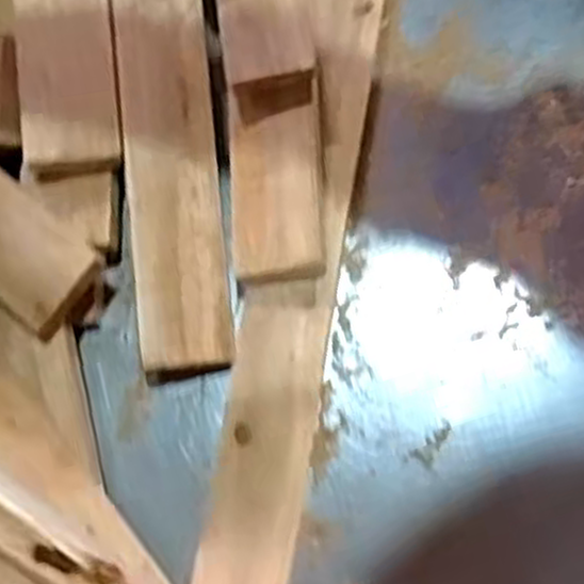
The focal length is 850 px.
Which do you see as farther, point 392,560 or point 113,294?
point 113,294

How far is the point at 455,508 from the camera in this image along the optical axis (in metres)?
0.563

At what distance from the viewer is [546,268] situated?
0.575m

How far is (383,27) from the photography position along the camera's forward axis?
0.624m

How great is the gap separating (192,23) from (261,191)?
0.463 ft

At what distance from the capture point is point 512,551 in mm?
563

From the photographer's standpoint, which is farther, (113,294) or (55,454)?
(113,294)

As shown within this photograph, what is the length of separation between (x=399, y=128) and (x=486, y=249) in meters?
0.109

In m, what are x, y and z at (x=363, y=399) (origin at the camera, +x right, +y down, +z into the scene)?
(0.049, 0.073, 0.575)

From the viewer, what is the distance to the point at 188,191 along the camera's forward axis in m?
0.581

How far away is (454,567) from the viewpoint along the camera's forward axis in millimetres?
560

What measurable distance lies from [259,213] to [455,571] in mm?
273

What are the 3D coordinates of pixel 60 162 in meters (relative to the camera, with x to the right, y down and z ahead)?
(-0.149, -0.084, 0.580)

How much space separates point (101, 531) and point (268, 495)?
10.3cm

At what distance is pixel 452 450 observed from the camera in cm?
56.2

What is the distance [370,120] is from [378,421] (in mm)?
214

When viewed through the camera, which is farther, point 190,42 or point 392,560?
point 190,42

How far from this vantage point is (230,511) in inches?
21.95

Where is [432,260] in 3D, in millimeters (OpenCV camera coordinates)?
(98, -22, 588)

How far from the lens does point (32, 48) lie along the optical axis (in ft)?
1.946

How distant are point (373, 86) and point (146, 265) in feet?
0.678
